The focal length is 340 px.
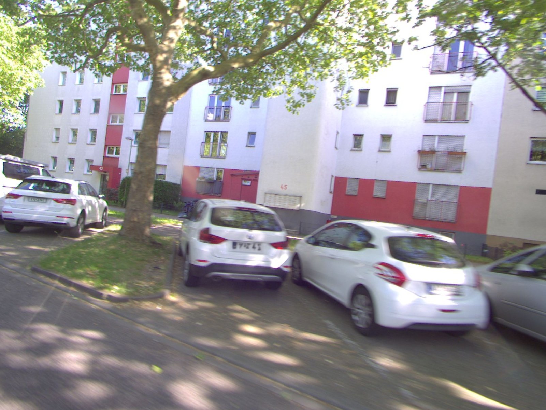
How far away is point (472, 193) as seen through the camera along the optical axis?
19.2 metres

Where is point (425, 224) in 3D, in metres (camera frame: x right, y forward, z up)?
(8.91, 19.94, -1.11)

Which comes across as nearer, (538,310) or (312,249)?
(538,310)

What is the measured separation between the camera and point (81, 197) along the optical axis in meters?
9.59

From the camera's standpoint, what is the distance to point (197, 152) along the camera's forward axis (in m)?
26.6

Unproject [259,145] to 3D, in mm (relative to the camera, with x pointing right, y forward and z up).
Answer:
(-994, 24493, 4132)

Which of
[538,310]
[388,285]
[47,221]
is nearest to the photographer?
[388,285]

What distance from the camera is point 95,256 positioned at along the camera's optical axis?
667 centimetres

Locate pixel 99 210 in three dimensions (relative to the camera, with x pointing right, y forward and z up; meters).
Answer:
(-5.88, 11.22, -0.20)

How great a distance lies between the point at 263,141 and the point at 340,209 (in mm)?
6571

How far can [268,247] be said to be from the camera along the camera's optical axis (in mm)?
5546

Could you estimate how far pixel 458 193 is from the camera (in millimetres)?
19447

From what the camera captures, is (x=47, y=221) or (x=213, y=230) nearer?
(x=213, y=230)

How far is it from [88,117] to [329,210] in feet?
81.1

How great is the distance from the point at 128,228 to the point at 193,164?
19383 millimetres

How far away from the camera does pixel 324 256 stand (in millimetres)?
5808

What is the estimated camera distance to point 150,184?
7954 mm

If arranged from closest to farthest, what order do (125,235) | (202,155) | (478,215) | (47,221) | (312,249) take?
(312,249), (125,235), (47,221), (478,215), (202,155)

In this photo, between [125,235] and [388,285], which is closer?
[388,285]

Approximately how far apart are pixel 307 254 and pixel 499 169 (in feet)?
56.1

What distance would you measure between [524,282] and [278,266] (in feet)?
11.5

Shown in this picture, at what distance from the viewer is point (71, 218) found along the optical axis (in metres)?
8.82

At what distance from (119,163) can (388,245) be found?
96.9 ft
